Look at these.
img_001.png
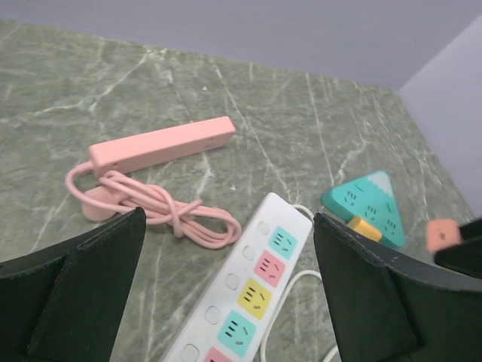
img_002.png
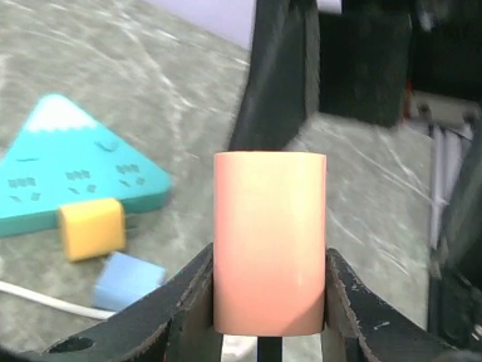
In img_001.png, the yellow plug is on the right.
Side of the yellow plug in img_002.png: left.
